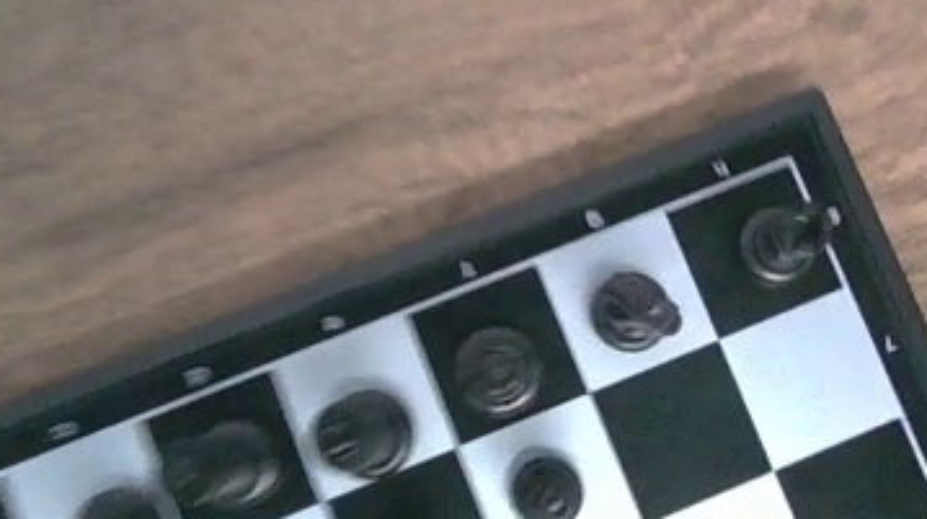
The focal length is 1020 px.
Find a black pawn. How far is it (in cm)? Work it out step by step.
Position in the image: (633, 316)
Edge pixels: (612, 275), (652, 347)
Size in the image = sqrt((652 - 612)^2 + (347 - 275)^2) = 82 px
Actual size: about 1.8 cm
Depth = focal length * actual size / size in the image = 1020 * 1.8 / 82 = 22.4 cm
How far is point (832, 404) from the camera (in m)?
0.229
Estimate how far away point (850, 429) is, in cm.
22.8
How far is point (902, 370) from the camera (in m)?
0.230
